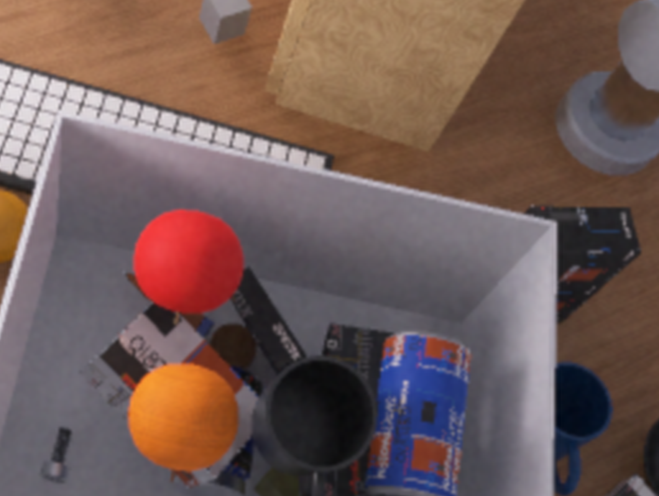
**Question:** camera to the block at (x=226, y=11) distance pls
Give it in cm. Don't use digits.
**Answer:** one hundred fourteen centimetres

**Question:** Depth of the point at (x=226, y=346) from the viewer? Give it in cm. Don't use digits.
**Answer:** one hundred two centimetres

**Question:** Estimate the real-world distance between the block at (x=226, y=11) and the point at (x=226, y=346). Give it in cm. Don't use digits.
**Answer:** thirty-five centimetres

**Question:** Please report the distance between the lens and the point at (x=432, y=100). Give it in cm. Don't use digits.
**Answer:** one hundred ten centimetres

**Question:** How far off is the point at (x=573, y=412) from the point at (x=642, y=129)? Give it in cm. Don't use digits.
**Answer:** thirty centimetres

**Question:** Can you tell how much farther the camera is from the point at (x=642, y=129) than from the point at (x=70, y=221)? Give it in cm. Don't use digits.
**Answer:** sixteen centimetres

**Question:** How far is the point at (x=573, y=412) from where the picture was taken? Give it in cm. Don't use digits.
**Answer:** one hundred eight centimetres

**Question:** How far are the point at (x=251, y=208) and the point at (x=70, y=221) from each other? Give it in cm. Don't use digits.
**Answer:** eighteen centimetres

